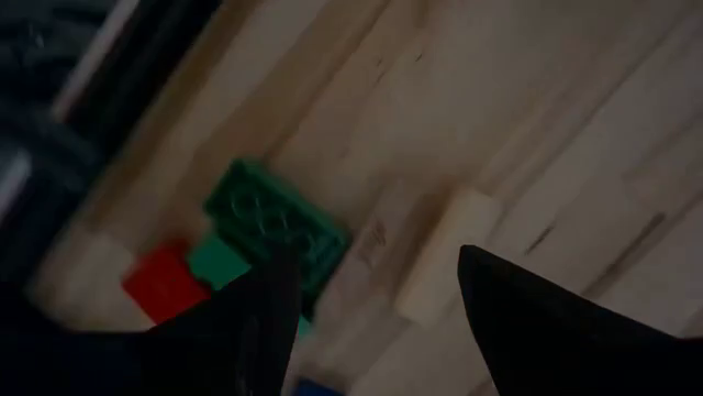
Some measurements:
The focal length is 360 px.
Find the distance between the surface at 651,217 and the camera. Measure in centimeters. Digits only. 18.3
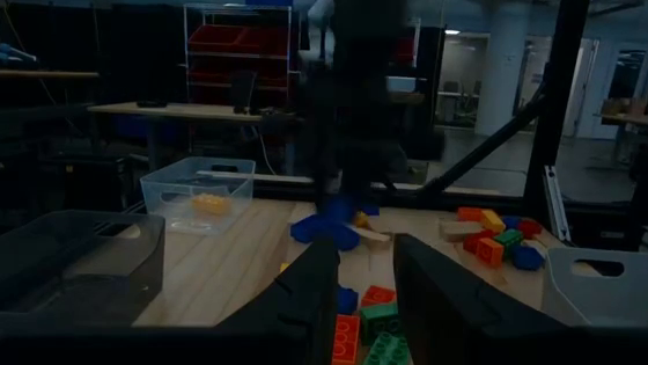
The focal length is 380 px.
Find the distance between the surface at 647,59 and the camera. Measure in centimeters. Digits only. 379.4
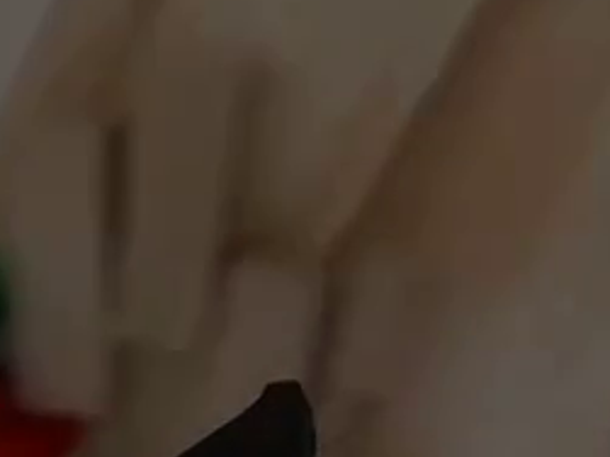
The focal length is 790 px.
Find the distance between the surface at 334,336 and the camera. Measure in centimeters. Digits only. 21.2
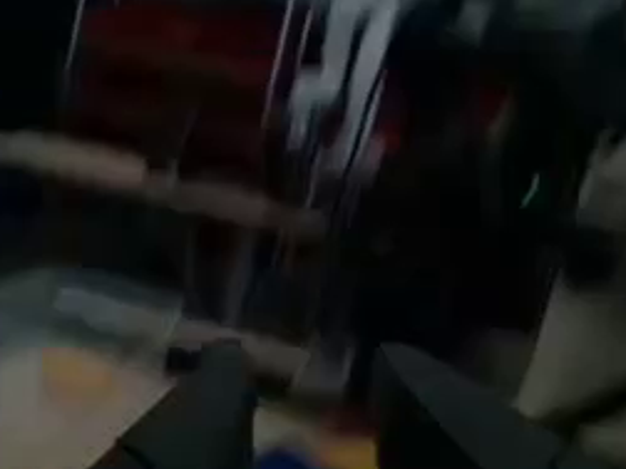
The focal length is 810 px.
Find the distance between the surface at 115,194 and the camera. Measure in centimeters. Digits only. 314.8
